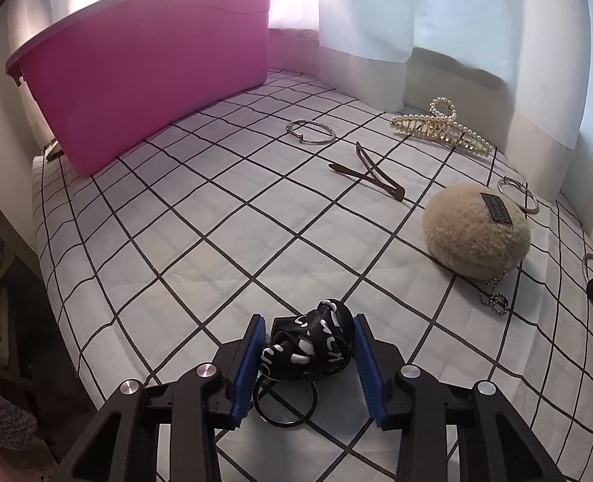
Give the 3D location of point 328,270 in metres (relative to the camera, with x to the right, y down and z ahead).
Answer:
(0.018, 0.017, 0.147)

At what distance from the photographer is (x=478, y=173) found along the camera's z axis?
207 mm

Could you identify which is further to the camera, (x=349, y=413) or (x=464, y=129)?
(x=464, y=129)

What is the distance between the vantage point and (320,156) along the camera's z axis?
21.8 centimetres

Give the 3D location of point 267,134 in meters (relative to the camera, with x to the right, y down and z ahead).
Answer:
(-0.029, -0.106, 0.247)

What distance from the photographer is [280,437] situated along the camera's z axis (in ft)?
0.303

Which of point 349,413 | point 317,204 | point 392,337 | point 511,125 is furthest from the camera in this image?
point 511,125

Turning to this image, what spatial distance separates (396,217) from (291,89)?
26.6cm

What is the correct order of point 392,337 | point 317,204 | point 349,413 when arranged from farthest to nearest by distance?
point 317,204
point 392,337
point 349,413

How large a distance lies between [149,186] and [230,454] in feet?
0.704

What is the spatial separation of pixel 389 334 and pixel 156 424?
4.39 inches

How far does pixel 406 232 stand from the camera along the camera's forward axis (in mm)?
163

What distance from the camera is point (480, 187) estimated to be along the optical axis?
135mm

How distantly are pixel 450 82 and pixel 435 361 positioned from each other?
1.064ft

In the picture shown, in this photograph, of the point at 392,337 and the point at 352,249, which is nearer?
the point at 392,337

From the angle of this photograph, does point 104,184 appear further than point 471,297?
Yes

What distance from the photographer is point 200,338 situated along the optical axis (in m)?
0.124

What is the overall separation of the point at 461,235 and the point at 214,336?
0.457ft

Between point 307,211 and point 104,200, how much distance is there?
19.3cm

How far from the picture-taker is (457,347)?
0.112m

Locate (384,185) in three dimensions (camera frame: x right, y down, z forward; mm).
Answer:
(67, -43, 190)

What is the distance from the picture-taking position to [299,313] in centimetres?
13.2

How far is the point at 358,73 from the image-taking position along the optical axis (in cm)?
27.2
